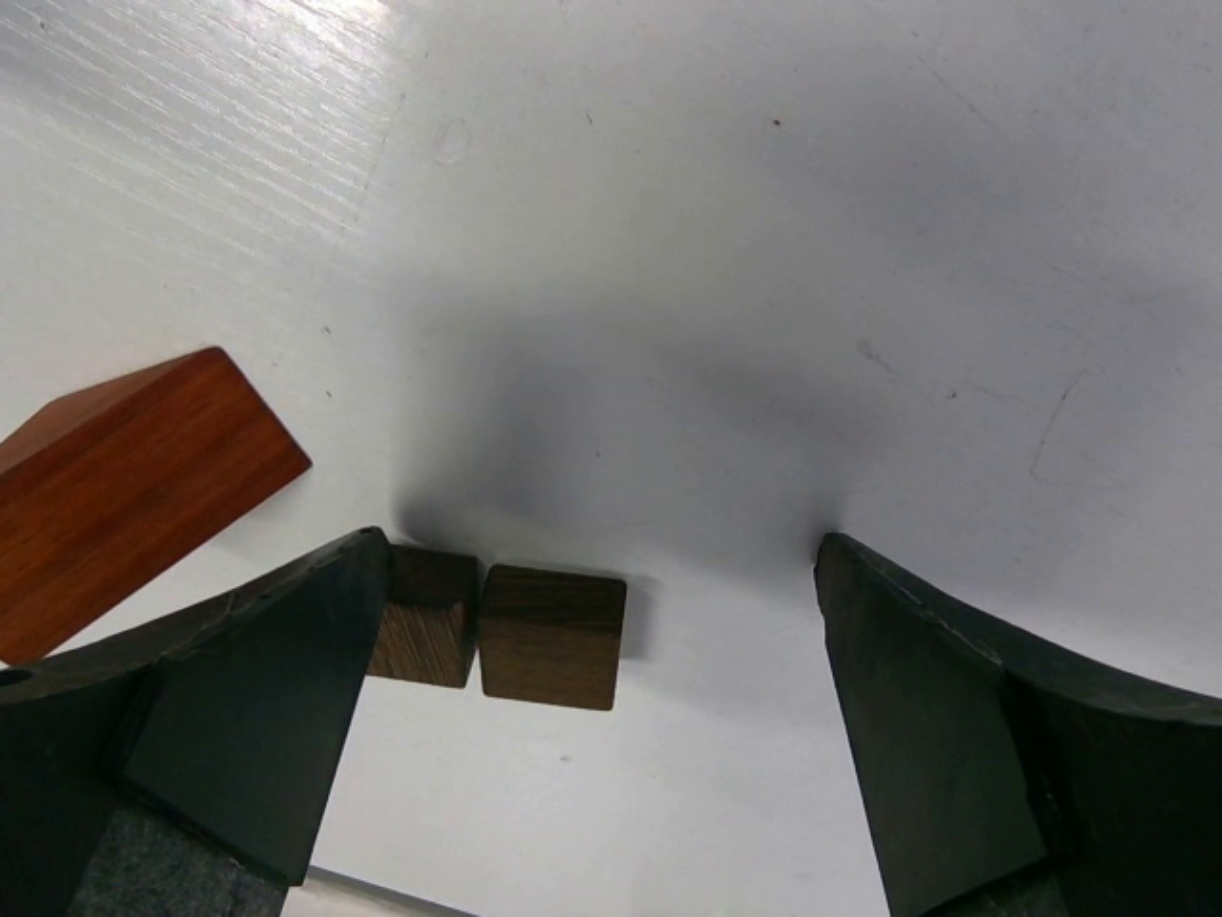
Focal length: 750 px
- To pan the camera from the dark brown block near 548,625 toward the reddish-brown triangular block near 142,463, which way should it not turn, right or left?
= right
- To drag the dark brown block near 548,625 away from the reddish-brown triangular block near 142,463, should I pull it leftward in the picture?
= no
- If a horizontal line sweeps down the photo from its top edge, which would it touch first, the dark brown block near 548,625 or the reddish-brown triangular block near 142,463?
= the reddish-brown triangular block
